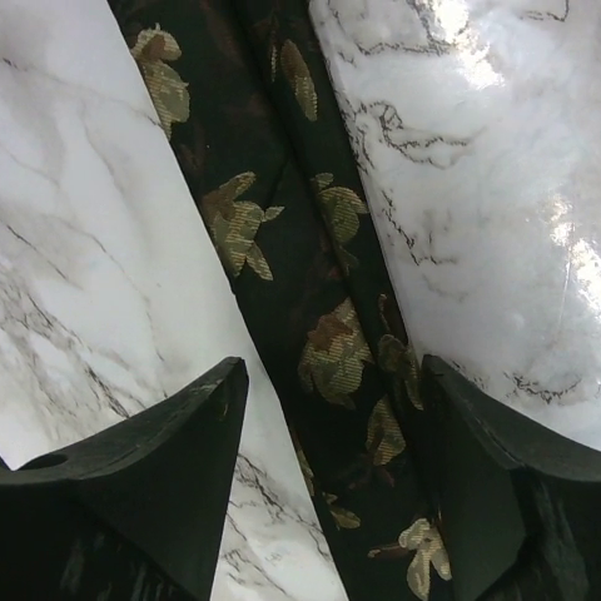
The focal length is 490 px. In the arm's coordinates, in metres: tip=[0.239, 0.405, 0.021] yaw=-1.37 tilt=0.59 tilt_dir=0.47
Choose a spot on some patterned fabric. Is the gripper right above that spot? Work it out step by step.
Patterned fabric: pixel (233, 71)
Going straight down, the gripper lands at: (332, 368)
Error right in the image ≈ -0.022 m
Error up in the image ≈ 0.082 m
Image right, in the arm's axes = (cos(yaw), sin(yaw)) = (cos(-1.37), sin(-1.37)) = (0.199, -0.980)
Image up, in the arm's axes = (-sin(yaw), cos(yaw)) = (0.980, 0.199)
Move = error right × image right + error up × image up = -0.022 × (0.199, -0.980) + 0.082 × (0.980, 0.199) = (0.076, 0.038) m
Target = tip + move = (0.239, 0.405) + (0.076, 0.038) = (0.315, 0.443) m
Distance to move = √(0.076² + 0.038²) = 0.085 m
Lined up (within 0.02 m)? 0.085 ≥ 0.02, so no
